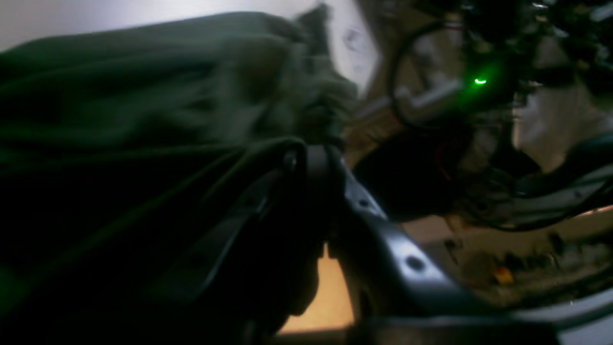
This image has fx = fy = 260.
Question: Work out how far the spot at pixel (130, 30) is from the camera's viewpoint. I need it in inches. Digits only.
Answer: 6.7

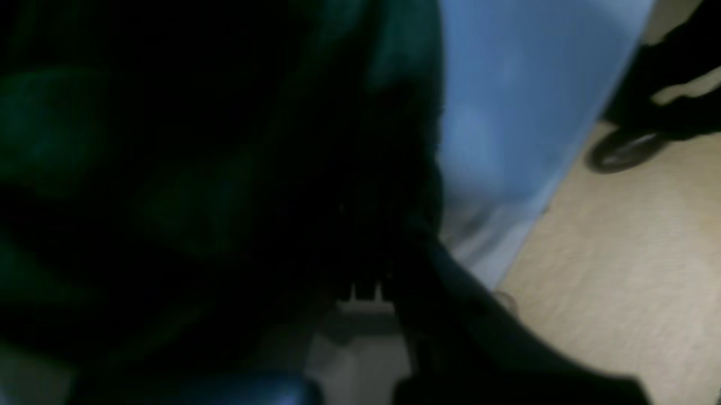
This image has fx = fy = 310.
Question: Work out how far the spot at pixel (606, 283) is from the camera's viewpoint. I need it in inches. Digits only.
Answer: 34.7

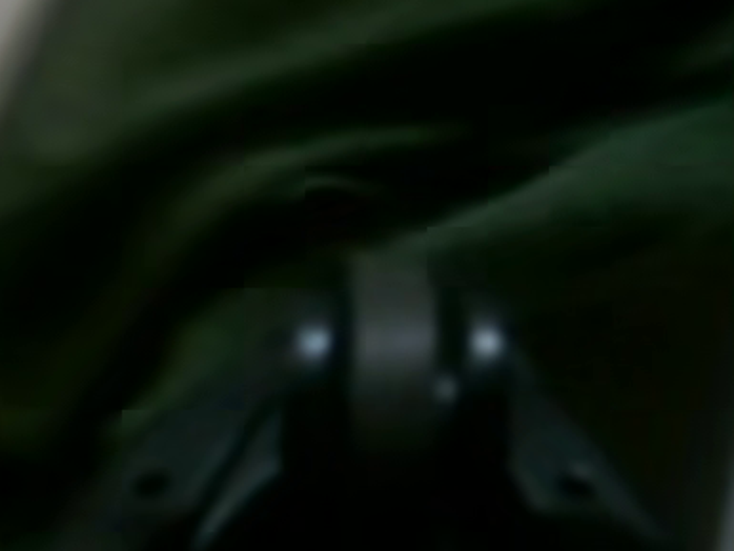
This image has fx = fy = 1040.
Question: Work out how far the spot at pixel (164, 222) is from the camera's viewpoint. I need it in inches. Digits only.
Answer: 7.6

